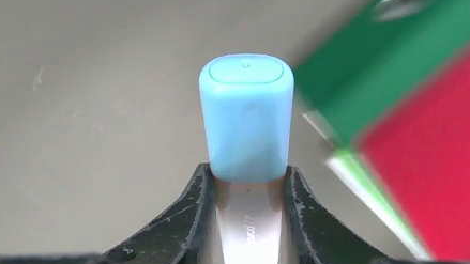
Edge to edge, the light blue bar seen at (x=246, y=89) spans 2.3 cm.
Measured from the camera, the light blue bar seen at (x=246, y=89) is 10.3 cm away.
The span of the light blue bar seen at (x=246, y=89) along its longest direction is 3.7 cm.
